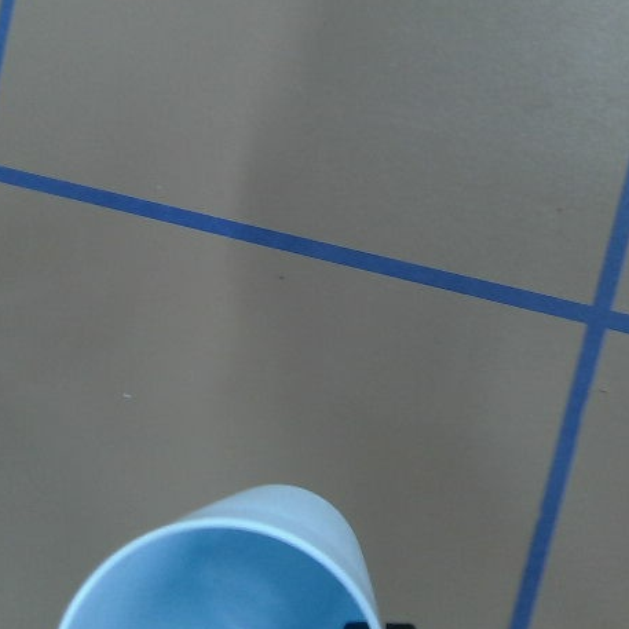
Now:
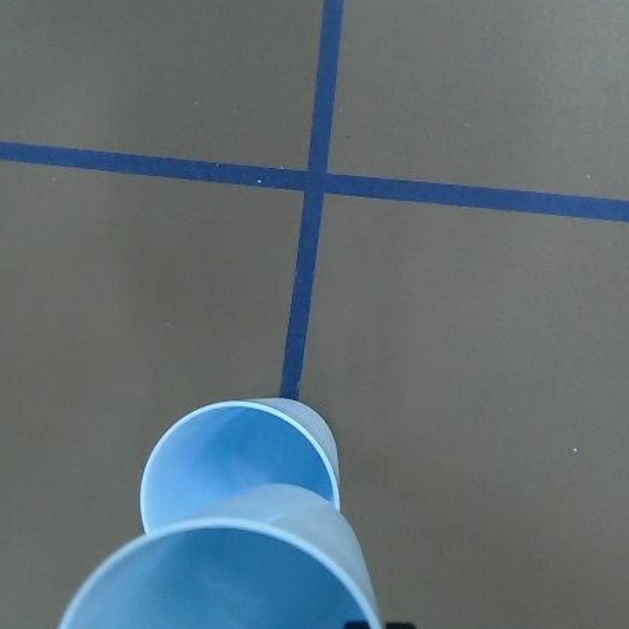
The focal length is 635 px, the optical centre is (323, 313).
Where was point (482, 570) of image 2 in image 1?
[52, 476]
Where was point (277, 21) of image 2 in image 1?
out of view
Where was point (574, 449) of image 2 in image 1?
[125, 392]
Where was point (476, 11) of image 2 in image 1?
[97, 50]
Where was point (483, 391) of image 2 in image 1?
[68, 341]
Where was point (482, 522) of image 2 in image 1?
[56, 440]
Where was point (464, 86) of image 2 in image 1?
[82, 106]
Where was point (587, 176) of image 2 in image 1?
[157, 186]
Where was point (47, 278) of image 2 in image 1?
out of view
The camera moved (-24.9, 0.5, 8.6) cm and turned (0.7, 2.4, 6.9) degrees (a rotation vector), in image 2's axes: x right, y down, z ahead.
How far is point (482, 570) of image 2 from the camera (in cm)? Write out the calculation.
In image 1: (52, 476)
Lens distortion: small
Corrected for the turn = (52, 476) rotated by (-0.7, -2.4, -6.9) degrees = (42, 521)
Shift in x = 42 − 482 = -440 px
Pixels from centre = 42 − 323 = -281 px
Depth = (focal length × move right − pixels from centre × move ahead) / shift = (635 × (-24.9) − (-281) × 8.6) / (-440) = (-15811.5 − (-2416.6)) / (-440) = -13394.9 / (-440) = 30.4 cm
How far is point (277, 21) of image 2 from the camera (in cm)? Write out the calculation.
In image 1: out of view, so can't triangulate
Depth ≈ 31.9 cm
